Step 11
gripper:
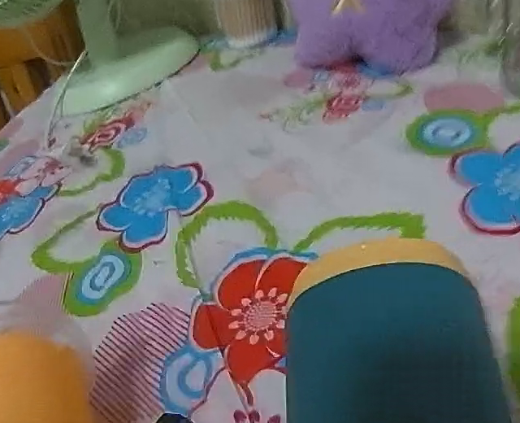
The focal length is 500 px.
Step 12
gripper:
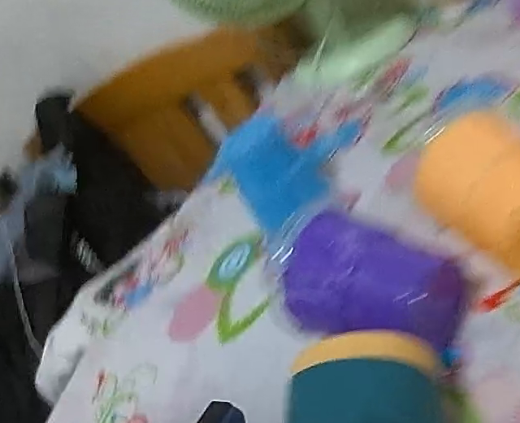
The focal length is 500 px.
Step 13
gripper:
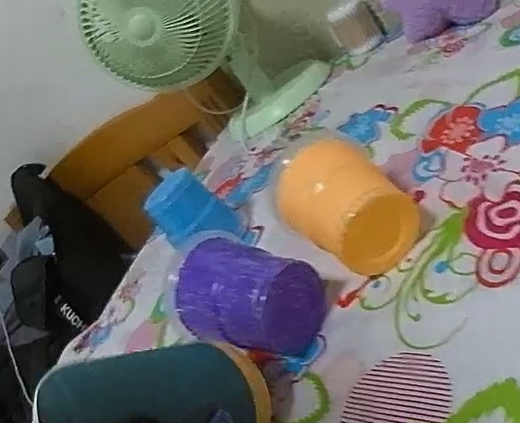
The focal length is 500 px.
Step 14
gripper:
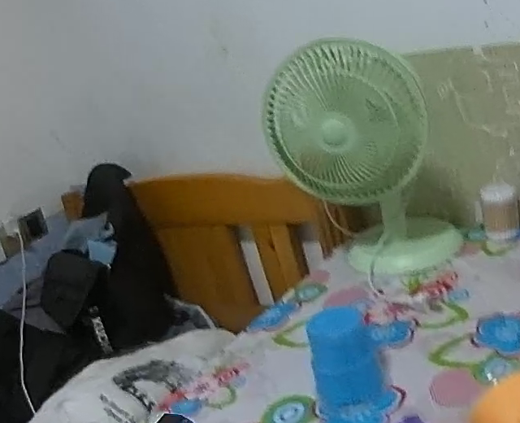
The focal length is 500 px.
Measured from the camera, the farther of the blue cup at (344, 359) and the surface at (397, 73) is the surface at (397, 73).
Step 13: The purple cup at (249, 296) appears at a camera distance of 268 millimeters.
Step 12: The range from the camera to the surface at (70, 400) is 417 millimeters.
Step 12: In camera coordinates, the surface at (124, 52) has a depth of 978 millimeters.
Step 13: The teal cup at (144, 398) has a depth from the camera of 200 millimeters.
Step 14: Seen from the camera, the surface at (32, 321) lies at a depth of 1144 millimeters.
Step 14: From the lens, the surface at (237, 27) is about 904 millimeters away.
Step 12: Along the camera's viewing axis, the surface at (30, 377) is 965 millimeters out.
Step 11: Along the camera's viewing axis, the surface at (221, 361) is 203 millimeters out.
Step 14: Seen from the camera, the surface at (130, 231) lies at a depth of 1121 millimeters.
